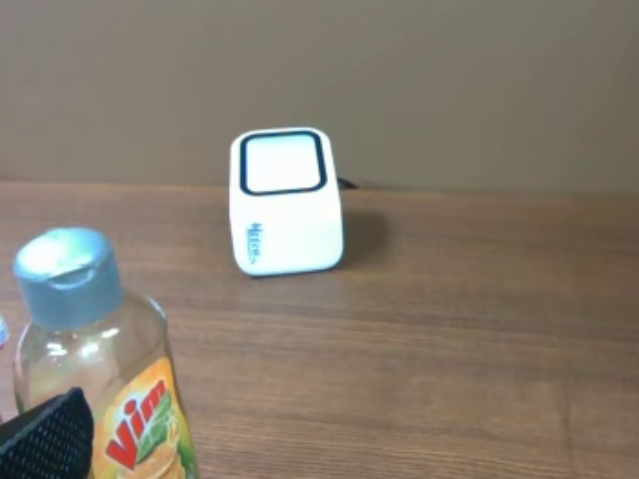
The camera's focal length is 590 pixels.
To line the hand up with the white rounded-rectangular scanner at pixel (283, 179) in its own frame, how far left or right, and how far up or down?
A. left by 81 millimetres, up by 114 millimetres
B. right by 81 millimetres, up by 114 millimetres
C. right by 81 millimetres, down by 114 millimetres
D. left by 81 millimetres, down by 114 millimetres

D

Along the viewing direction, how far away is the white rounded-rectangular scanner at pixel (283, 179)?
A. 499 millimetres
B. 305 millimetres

A

